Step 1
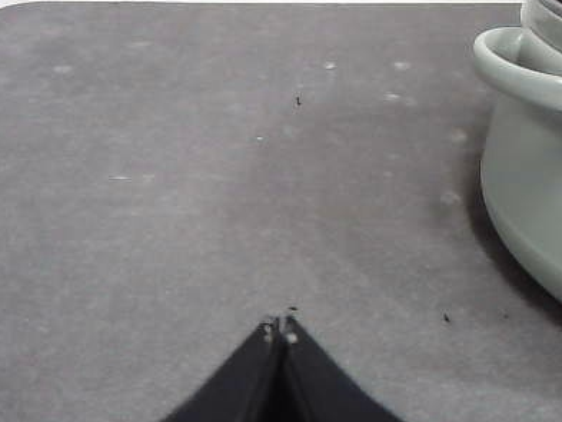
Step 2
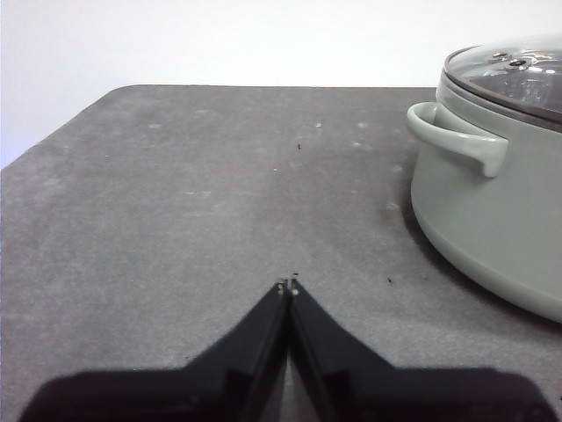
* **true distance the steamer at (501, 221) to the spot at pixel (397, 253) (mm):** 100
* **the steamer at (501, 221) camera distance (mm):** 245
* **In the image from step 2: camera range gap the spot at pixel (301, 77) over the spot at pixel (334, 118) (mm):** 145
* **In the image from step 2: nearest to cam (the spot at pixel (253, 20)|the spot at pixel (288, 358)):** spot at pixel (288, 358)
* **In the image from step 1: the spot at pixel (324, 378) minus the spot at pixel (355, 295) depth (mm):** -217
